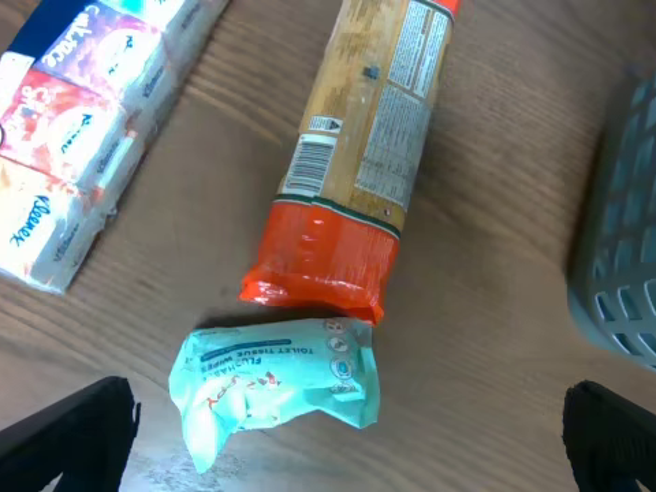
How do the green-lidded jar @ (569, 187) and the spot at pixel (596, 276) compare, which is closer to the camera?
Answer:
I can't tell, because I don't see any green-lidded jar.
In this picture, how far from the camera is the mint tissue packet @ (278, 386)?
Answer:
About 23.4 cm from the camera.
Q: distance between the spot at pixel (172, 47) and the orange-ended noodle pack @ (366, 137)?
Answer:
I'd say 13.8 cm.
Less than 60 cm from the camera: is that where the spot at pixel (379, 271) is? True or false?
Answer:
True
